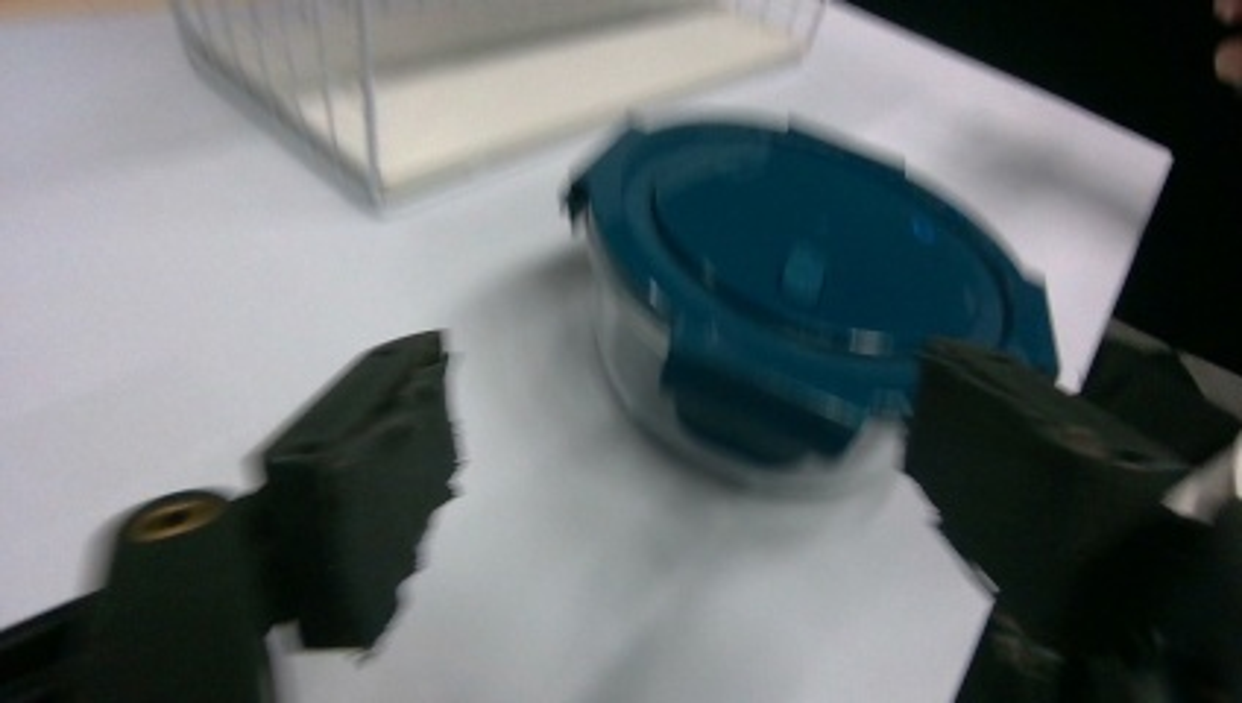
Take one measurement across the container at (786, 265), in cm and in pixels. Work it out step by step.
True size ~ 13.7 cm
Edges: (608, 372), (941, 198)
Size in pixels = sqrt((941 - 608)**2 + (372 - 198)**2) = 376 px
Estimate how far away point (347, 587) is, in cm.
6.6
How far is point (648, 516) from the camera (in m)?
0.194
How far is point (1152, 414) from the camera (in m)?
0.353
